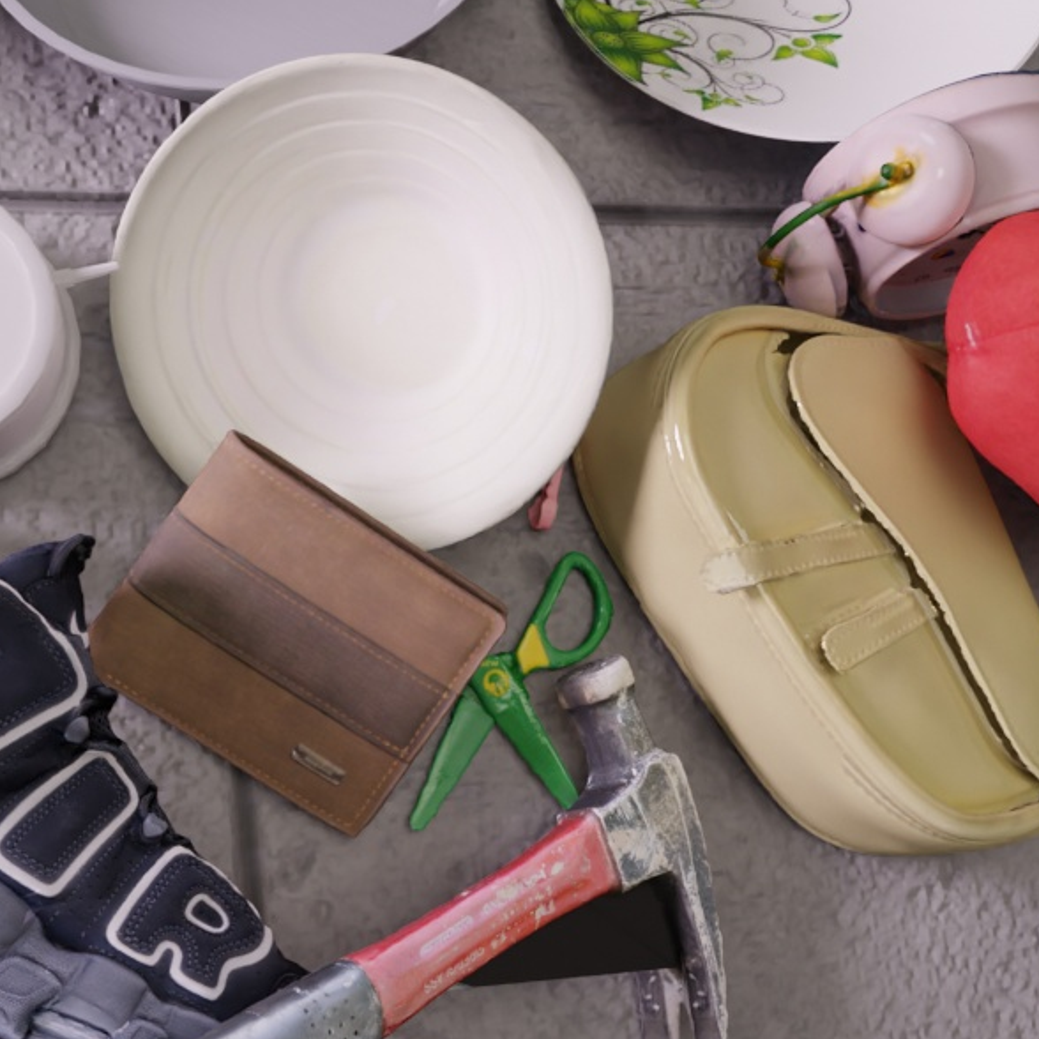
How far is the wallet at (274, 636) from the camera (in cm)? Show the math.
Edge pixels: (146, 543), (435, 734)
Actual size ≈ 12.0 cm
Size in pixels = √((435 − 146)² + (734 − 543)²) = 346 px
Focal length ≈ 1620 px
Depth = focal length × actual size / size in pixels = 1620 × 12.0 / 346 = 56.2 cm
